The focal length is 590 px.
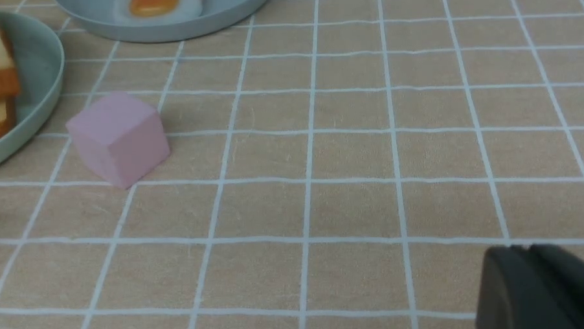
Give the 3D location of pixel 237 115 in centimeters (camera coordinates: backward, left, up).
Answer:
(-36.1, 3.3, 3.0)

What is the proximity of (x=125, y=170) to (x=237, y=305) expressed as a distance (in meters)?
0.101

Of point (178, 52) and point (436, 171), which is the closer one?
point (436, 171)

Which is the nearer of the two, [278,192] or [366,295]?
[366,295]

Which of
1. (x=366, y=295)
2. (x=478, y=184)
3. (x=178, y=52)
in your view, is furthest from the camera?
(x=178, y=52)

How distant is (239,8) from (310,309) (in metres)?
0.246

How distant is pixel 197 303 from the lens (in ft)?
0.875

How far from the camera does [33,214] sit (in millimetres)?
313

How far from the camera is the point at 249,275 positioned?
27.4cm

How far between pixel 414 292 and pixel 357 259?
3.0cm

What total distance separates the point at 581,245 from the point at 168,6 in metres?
0.315

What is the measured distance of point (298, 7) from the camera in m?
0.449

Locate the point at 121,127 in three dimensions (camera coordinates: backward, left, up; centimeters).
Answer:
(-30.3, 8.8, 1.9)

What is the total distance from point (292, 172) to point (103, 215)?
10.2 centimetres

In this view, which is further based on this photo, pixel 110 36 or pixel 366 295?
pixel 110 36

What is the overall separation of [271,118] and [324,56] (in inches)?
2.85

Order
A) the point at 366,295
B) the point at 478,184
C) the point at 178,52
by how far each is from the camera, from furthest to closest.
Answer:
the point at 178,52 > the point at 478,184 > the point at 366,295

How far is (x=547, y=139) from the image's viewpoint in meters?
0.327

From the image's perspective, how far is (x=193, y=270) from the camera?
27.9 centimetres

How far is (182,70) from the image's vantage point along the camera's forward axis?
15.75 inches

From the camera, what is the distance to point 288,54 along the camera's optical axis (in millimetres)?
404

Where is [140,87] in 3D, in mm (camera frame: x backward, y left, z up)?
(-388, 101, 51)

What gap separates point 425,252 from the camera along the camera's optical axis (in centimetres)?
27.8
